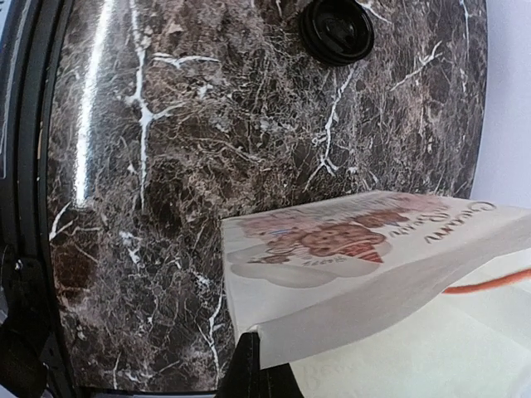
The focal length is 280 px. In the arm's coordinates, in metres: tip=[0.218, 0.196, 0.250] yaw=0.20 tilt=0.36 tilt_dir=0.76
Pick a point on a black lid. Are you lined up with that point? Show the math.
Black lid: pixel (336, 26)
Going straight down, the gripper lands at: (193, 194)
Offset right in the image ≈ 0.163 m
Offset up in the image ≈ 0.197 m
Image right, in the arm's axes = (cos(yaw), sin(yaw)) = (cos(0.20), sin(0.20)) = (0.980, 0.199)
Image up, in the arm's axes = (-sin(yaw), cos(yaw)) = (-0.199, 0.980)
Move = offset right × image right + offset up × image up = 0.163 × (0.980, 0.199) + 0.197 × (-0.199, 0.980) = (0.121, 0.225) m
Target = tip + move = (0.218, 0.196) + (0.121, 0.225) = (0.339, 0.421) m
Distance to move = √(0.121² + 0.225²) = 0.255 m
Lined up (within 0.02 m)? 0.255 ≥ 0.02, so no
